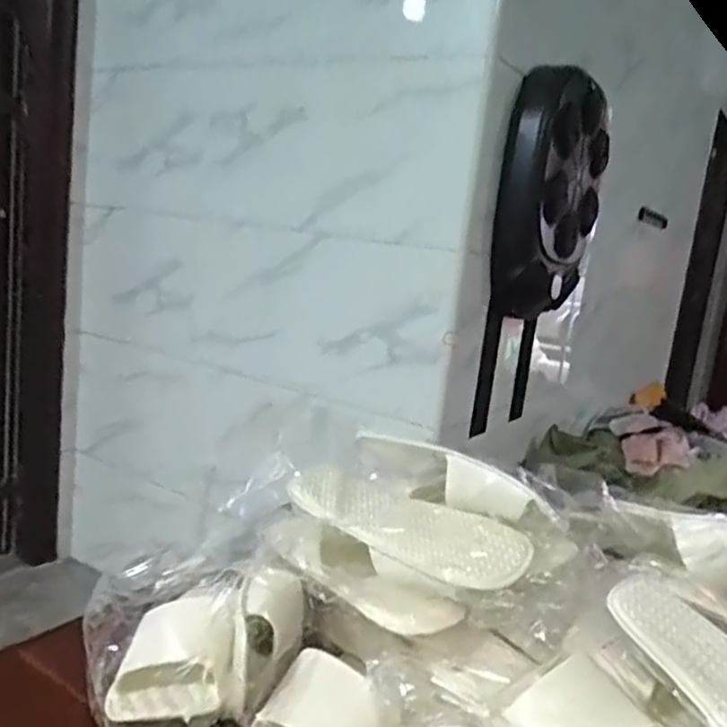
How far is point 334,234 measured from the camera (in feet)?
5.305

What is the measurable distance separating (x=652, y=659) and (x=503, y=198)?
118.1 cm

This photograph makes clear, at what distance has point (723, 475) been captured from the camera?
137.3 centimetres

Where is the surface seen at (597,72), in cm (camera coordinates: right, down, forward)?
(70.6, -87.9, 208.1)

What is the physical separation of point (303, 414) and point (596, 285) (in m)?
1.444

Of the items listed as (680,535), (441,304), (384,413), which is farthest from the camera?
(384,413)

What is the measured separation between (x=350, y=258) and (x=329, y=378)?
13.21 inches

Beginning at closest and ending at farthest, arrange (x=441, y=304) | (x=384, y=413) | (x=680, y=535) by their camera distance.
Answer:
1. (x=680, y=535)
2. (x=441, y=304)
3. (x=384, y=413)

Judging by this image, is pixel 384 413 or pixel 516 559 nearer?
pixel 516 559

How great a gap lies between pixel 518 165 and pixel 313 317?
2.011ft

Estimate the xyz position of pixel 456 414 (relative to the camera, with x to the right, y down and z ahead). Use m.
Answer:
(0.219, 0.119, 1.623)

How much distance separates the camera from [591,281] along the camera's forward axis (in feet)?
9.088

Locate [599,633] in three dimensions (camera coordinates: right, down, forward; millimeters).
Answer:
(191, 218, 557)

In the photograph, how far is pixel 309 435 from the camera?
1.936m

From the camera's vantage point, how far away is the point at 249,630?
0.564 meters

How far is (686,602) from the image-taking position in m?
0.603

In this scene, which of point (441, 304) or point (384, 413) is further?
point (384, 413)

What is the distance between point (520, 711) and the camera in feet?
1.631

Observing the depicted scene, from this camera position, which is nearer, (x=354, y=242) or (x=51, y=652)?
(x=51, y=652)

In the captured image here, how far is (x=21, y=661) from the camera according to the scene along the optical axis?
620 millimetres

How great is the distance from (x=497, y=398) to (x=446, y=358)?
0.367 meters

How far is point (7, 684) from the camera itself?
22.92 inches

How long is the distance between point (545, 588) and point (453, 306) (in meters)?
0.961
